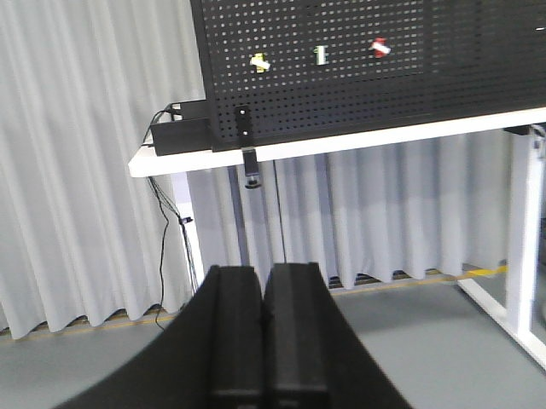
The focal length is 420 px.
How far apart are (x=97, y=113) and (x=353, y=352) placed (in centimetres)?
162.0

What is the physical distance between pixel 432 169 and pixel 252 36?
3.772 feet

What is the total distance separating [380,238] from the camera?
1.763 meters

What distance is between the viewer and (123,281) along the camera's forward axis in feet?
5.593

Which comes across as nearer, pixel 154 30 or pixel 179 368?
pixel 179 368

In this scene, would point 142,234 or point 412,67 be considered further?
point 142,234

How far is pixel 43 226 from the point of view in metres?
1.648

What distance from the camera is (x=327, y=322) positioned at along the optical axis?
0.279 ft

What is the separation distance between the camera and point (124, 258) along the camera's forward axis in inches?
66.16

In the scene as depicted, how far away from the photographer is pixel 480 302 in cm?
163.3

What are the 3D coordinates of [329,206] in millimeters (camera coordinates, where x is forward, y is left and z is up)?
(1723, -270, -81)

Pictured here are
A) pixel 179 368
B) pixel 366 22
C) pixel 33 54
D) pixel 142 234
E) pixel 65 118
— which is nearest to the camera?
pixel 179 368

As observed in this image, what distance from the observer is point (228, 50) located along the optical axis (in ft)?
2.786

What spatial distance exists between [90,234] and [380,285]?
4.000 feet

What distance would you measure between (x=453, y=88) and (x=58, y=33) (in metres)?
1.264

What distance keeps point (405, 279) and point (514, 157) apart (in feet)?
2.417

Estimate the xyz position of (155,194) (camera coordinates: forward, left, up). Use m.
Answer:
(1.643, 0.419, -0.030)

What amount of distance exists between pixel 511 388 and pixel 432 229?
688 millimetres

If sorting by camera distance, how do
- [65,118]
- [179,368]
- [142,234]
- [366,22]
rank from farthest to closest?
[142,234], [65,118], [366,22], [179,368]

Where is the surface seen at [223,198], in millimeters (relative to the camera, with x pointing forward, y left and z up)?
(1649, 155, -44)

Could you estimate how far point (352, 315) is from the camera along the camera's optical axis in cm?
165.6

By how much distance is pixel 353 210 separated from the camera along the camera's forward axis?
68.33 inches
